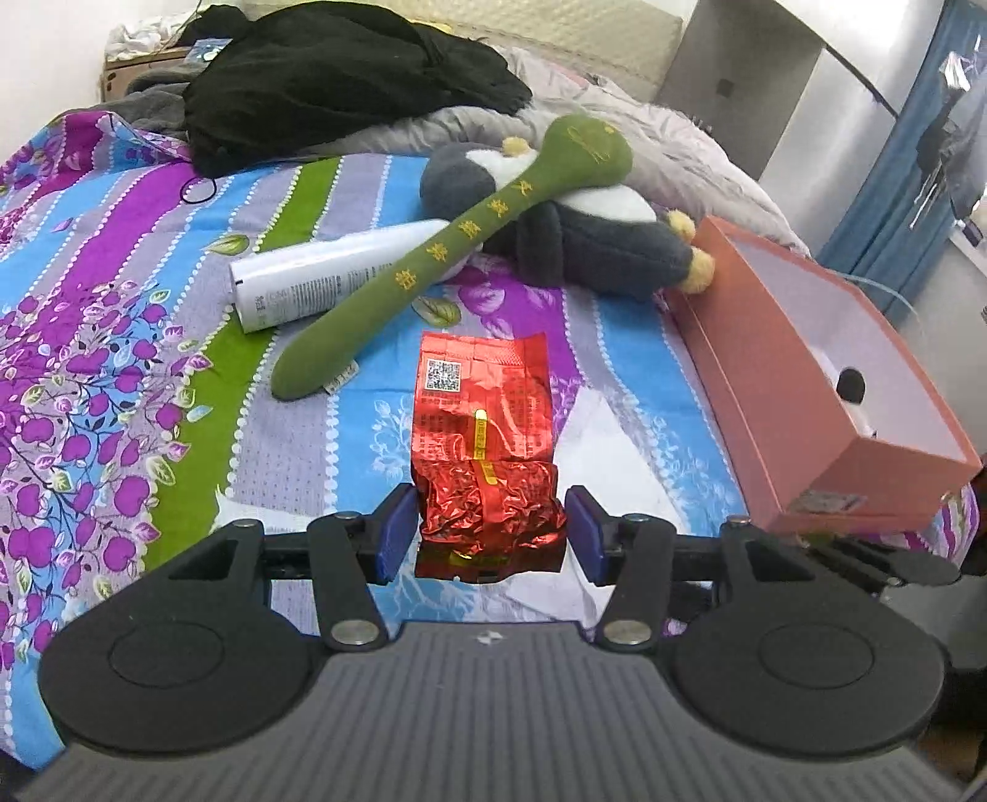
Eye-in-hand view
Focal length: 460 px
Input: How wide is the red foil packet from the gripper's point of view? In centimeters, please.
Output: 5.1
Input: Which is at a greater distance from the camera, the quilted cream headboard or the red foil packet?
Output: quilted cream headboard
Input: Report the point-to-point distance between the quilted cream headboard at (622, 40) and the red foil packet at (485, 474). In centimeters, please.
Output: 211.2
